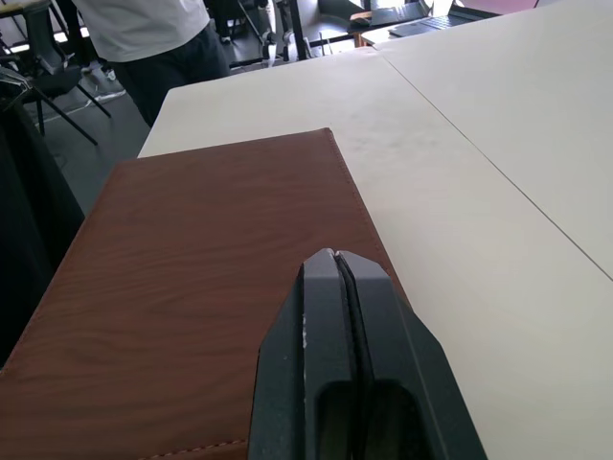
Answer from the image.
**What is the direct line distance between the spot at pixel [137, 405] and the person at [154, 38]? Reply in plain English.**
I'd say 107.0 centimetres.

**How far away does the person at [154, 38] sit from the point where this was shot? Reply in plain English.**
97.9 centimetres or so.

**Measured from the camera, is the spot at pixel [193, 264] farther than the spot at pixel [137, 405]? (yes/no)**
Yes

**Quick one: depth of the spot at pixel [387, 315]? Reply in plain English.**
Its depth is about 6.8 centimetres.

**The spot at pixel [492, 189] — depth? Reply in plain English.**
31.7 centimetres or so.

**what depth is the spot at pixel [318, 302] at
Reply in plain English.**
Looks like 6.8 centimetres.

**Work out how far the spot at pixel [505, 219] is from the camera's viewpoint. Reply in plain English.**
It's roughly 28.7 centimetres from the lens.

**How far back from the lens is the spot at pixel [470, 193]? Reply in plain English.**
That's 31.8 centimetres.

